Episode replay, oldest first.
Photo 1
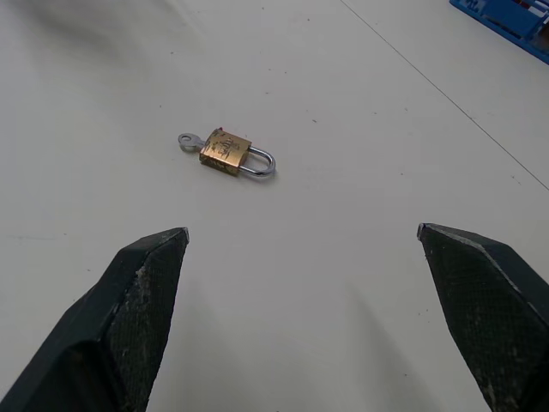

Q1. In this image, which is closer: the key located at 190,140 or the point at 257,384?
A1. the point at 257,384

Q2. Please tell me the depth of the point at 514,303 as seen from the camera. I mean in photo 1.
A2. 6.2 cm

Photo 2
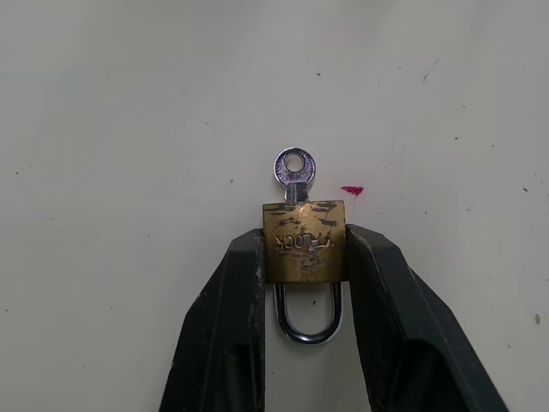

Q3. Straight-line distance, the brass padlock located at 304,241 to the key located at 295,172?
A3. 2.6 cm

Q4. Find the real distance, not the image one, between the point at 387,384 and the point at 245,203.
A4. 6.6 cm

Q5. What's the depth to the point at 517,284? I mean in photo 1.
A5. 6.3 cm

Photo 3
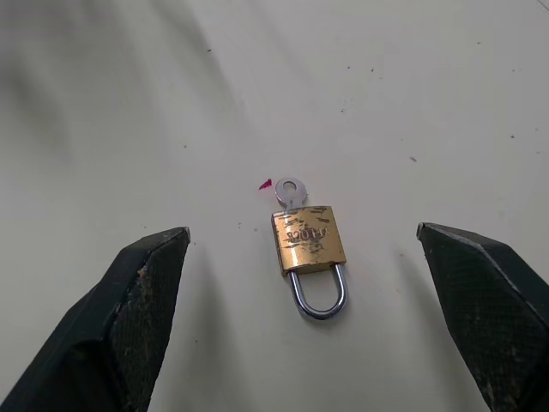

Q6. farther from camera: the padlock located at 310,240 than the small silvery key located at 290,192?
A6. nope

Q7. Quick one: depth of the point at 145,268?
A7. 7.1 cm

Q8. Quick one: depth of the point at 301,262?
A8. 12.3 cm

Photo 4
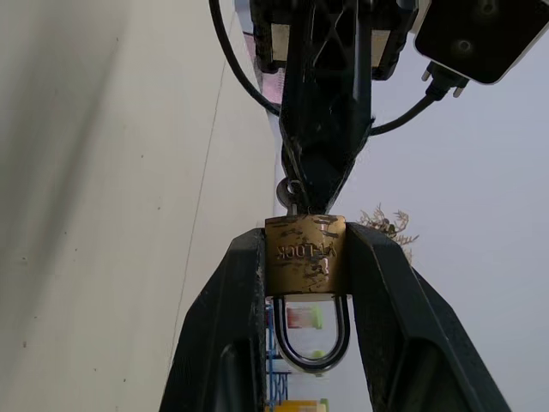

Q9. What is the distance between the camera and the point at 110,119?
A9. 24.8 cm

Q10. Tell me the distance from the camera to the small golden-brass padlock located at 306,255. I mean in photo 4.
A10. 9.2 cm

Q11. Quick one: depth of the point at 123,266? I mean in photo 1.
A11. 7.0 cm

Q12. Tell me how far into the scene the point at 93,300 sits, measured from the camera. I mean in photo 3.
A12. 6.2 cm

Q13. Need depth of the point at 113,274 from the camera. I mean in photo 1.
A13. 6.8 cm

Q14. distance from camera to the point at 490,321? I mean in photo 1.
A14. 6.9 cm

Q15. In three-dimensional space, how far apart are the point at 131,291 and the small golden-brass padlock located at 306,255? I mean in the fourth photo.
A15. 21.0 cm

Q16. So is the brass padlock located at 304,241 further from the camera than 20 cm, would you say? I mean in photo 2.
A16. nope

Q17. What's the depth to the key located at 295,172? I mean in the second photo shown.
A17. 10.9 cm

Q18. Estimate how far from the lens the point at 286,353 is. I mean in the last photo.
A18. 9.2 cm

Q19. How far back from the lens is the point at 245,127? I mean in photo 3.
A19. 16.2 cm

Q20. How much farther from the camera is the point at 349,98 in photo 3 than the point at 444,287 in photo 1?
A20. 8.9 cm

